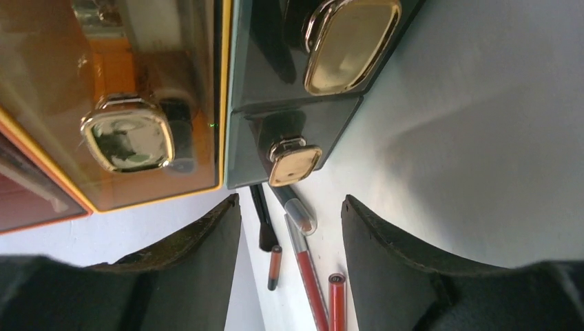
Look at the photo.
Input: If this image is rotated 90 degrees counterclockwise, would the brush @ x=262, y=221 end up below or above the gripper?
Output: below
Input: If a flash went off at the camera, which object would its light reach first, the red pencil @ x=310, y=276 or the gold handle @ x=293, y=164?
Output: the gold handle
Input: Suppose a radar at the camera lens pinged once. Would the echo off the brush @ x=262, y=221 arrive after the echo off the gold handle @ x=293, y=164?
Output: yes
